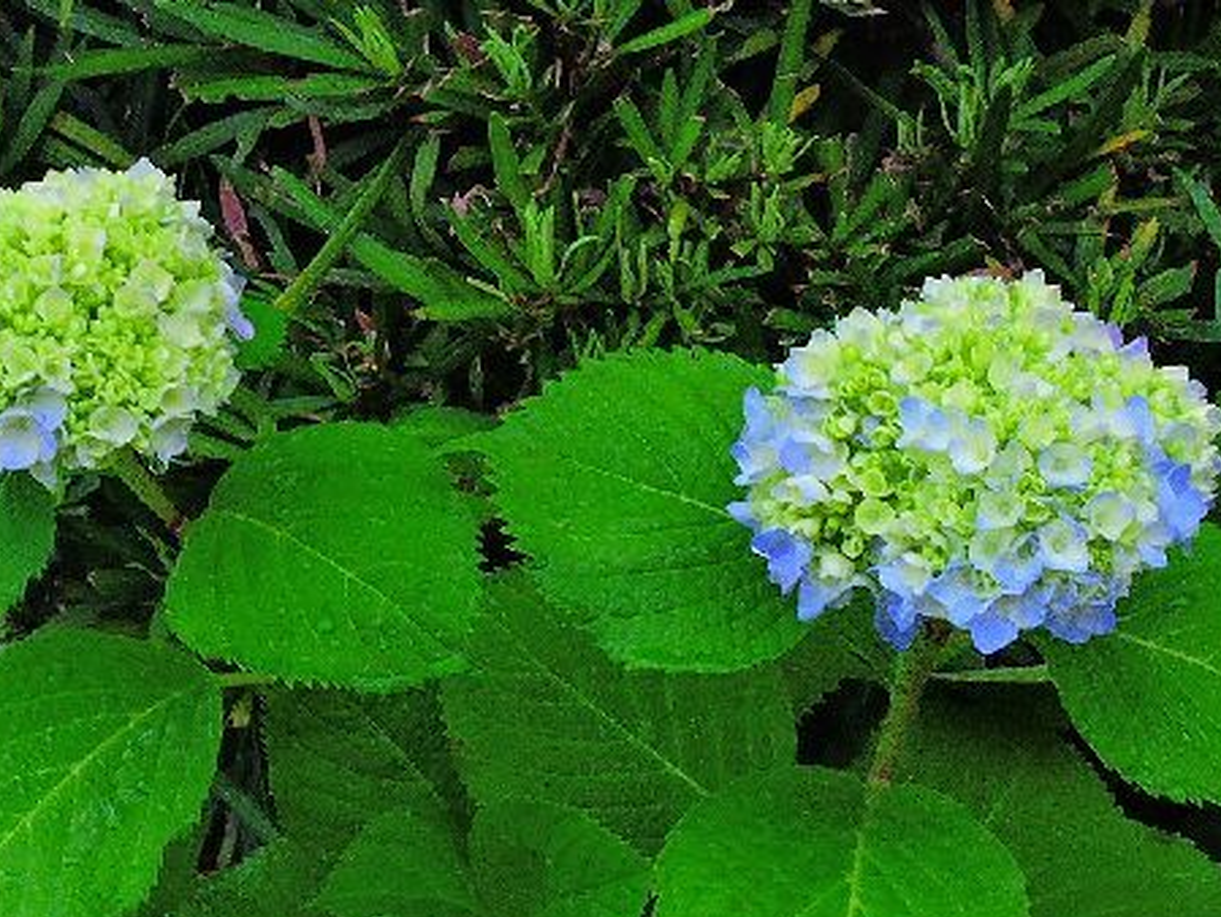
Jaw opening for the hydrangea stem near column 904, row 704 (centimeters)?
Around 1.0 centimeters
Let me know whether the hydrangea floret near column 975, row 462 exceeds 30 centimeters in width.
Nope
